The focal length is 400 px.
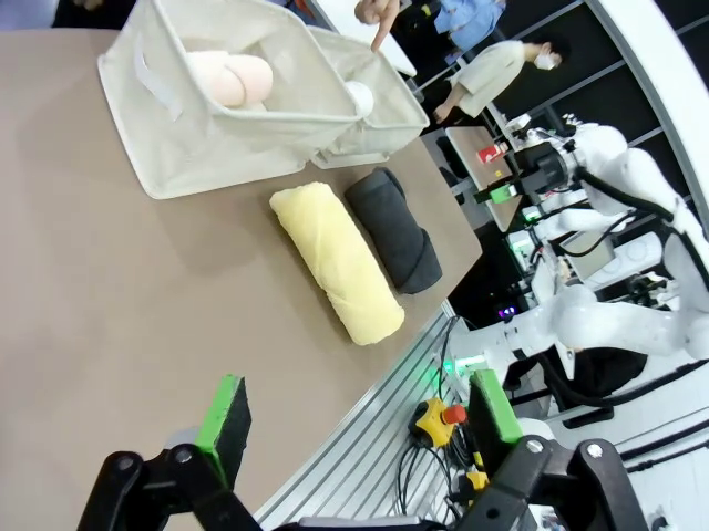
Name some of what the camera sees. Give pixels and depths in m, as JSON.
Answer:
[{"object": "yellow towel", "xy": [337, 259], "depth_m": 0.484}]

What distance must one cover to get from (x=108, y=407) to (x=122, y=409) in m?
0.013

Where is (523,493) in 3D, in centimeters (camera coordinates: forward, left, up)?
(7.7, -3.9, -5.1)

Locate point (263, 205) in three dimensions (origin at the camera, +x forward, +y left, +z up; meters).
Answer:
(0.506, 0.117, 0.086)

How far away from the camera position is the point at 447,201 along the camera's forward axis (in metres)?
1.060

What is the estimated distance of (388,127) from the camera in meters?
0.626

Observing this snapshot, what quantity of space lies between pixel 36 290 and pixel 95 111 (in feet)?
0.713

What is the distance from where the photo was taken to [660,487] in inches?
72.27

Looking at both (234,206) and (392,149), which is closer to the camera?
(234,206)

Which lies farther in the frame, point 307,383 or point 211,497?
point 307,383

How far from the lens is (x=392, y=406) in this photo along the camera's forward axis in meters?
0.770

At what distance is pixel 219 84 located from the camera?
17.18 inches

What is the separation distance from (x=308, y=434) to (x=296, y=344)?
103mm

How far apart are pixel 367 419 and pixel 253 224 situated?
1.401ft

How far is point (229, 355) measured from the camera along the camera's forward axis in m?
0.381

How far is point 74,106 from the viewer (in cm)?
33.3

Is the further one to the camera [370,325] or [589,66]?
[589,66]

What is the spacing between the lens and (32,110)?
0.289 metres
